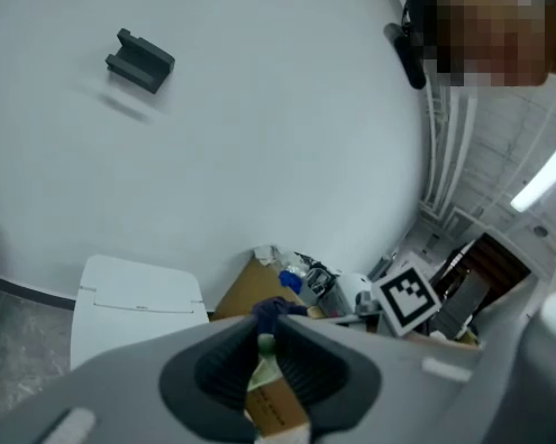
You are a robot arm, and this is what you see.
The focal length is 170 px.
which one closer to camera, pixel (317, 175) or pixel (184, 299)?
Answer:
pixel (184, 299)
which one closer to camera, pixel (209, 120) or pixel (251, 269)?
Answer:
pixel (209, 120)
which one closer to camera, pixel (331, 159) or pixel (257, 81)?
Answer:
pixel (257, 81)
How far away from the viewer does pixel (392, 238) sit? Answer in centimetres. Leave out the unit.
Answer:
286.4
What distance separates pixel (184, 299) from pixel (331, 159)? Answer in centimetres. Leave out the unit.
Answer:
97.6
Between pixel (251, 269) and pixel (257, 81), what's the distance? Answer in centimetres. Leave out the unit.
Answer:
87.8
